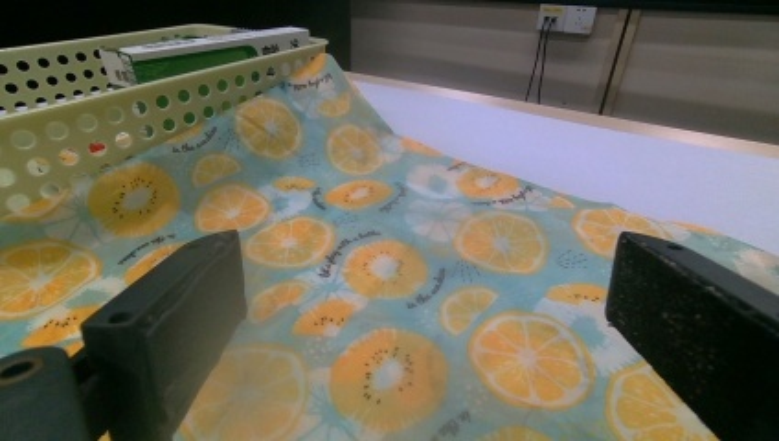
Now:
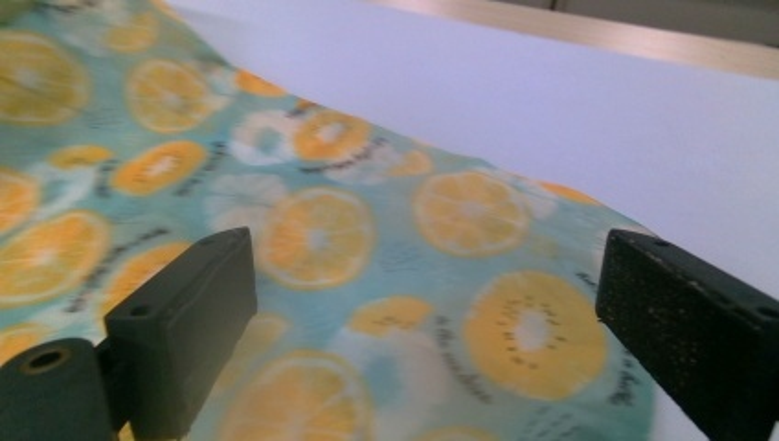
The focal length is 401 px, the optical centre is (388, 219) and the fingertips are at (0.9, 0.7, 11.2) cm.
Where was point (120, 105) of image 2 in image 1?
[321, 153]
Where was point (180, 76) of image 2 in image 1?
[363, 137]
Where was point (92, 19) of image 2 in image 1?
[312, 94]
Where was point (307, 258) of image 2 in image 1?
[498, 255]
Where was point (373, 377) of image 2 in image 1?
[580, 329]
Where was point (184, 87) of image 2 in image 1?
[365, 145]
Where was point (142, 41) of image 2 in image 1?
[341, 110]
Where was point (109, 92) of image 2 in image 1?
[315, 143]
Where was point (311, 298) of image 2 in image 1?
[511, 279]
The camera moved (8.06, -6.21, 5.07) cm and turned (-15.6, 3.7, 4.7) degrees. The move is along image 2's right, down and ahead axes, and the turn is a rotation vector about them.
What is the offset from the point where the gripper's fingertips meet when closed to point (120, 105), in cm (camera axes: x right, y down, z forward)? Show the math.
Match in image 1: (321, 153)
Lens distortion: small
Corrected for the turn = (321, 153) rotated by (15.6, -3.7, -4.7) degrees = (276, 38)
Disparity in x = 276 - 120 = 156 px
Pixels from centre = 276 - 388 = -112 px
Depth = (focal length * move right - pixels from centre * move ahead) / disparity = (401 * 8.06 - (-112) * 5.07) / 156 = (3232.06 - (-567.84)) / 156 = 3799.9 / 156 = 24.4 cm
Right of the camera: about -16.5 cm
Down from the camera: about -7.0 cm
Offset = (right, down, depth) - fingertips = (-16.5, -7.0, 24.4) - (0.9, 0.7, 11.2) = (-17.4, -7.7, 13.2) cm
Between the fingers? no
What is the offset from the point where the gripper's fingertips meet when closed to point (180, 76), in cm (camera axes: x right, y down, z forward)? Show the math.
Match in image 1: (363, 137)
Lens distortion: small
Corrected for the turn = (363, 137) rotated by (15.6, -3.7, -4.7) degrees = (321, 16)
Disparity in x = 321 - 180 = 141 px
Pixels from centre = 321 - 388 = -67 px
Depth = (focal length * move right - pixels from centre * move ahead) / disparity = (401 * 8.06 - (-67) * 5.07) / 141 = (3232.06 - (-339.69)) / 141 = 3571.75 / 141 = 25.3 cm
Right of the camera: about -13.3 cm
Down from the camera: about -9.2 cm
Offset = (right, down, depth) - fingertips = (-13.3, -9.2, 25.3) - (0.9, 0.7, 11.2) = (-14.2, -9.9, 14.1) cm
Between the fingers? no
